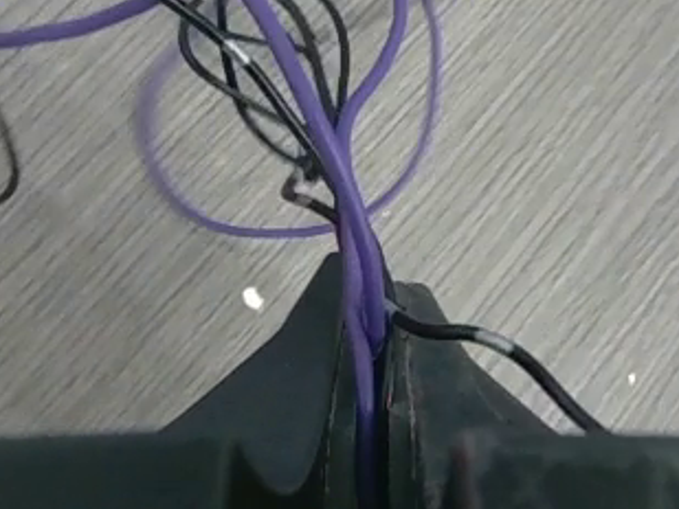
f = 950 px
Query: Which one's further back, pixel <453, 385> or pixel <245, 106>? Reply in plain English.
Result: Comparing pixel <453, 385> with pixel <245, 106>, the object at greater depth is pixel <245, 106>.
Query: Which one is farther, camera-wise: pixel <93, 20> or pixel <642, 343>? Reply in plain English.
Result: Checking pixel <93, 20> against pixel <642, 343>, the farther from the camera turns out to be pixel <642, 343>.
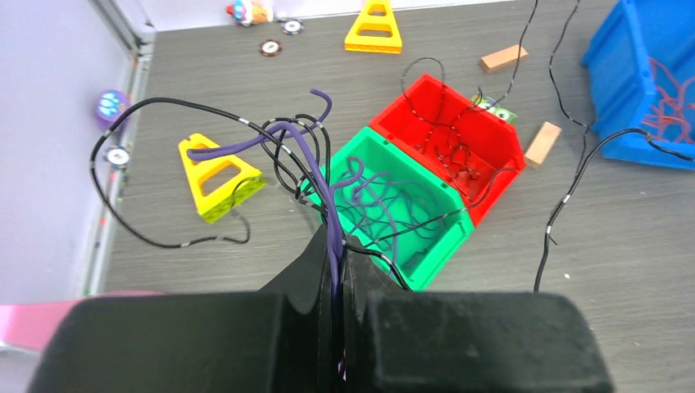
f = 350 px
Query: Which one's further back, pixel <232, 220> or pixel <301, 113>? Reply in plain English.
Result: Comparing pixel <232, 220> with pixel <301, 113>, the object at greater depth is pixel <301, 113>.
Query: Which one is farther, camera-wise: pixel <519, 104> or pixel <18, 137>? Reply in plain English.
Result: Checking pixel <519, 104> against pixel <18, 137>, the farther from the camera turns out to be pixel <519, 104>.
